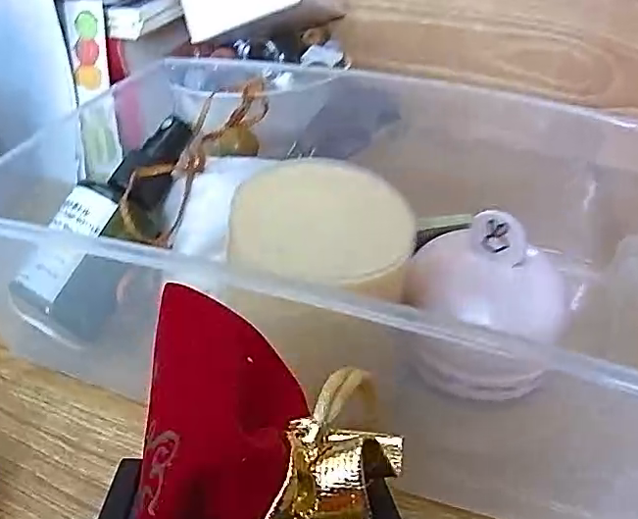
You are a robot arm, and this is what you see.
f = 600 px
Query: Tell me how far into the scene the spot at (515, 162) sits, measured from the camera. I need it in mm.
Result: 264 millimeters, roughly.
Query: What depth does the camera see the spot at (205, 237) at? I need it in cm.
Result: Depth: 22.4 centimeters.
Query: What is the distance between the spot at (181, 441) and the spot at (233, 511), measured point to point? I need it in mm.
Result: About 16 millimeters.
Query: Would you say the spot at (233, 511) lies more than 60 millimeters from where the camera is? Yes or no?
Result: yes
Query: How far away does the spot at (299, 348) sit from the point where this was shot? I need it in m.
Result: 0.154 meters, roughly.
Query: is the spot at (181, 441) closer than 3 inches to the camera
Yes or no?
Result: no
